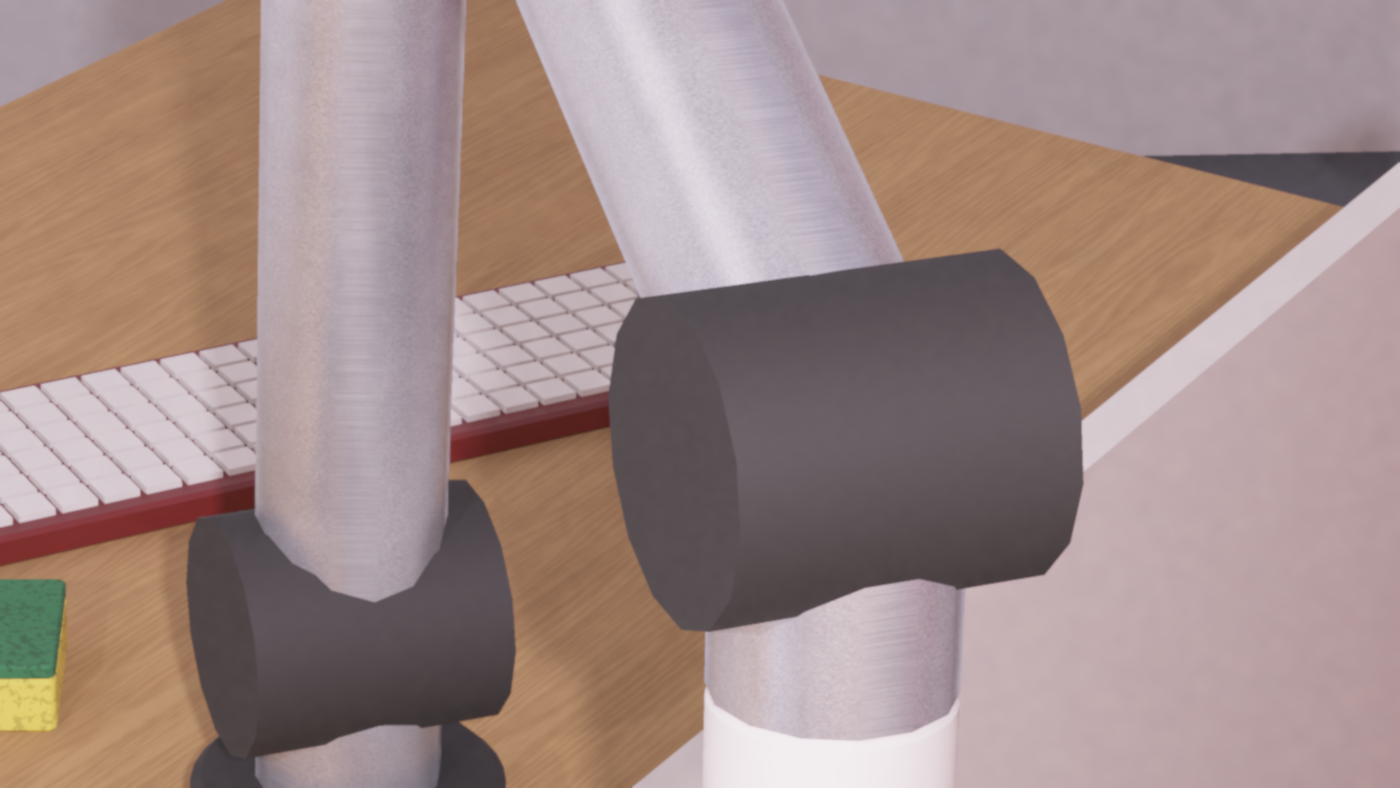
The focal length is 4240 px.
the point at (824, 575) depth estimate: 3.5 ft
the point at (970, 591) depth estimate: 5.1 ft
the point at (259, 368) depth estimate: 4.8 ft
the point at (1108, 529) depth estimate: 5.4 ft
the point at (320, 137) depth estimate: 4.5 ft
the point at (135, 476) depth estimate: 5.8 ft
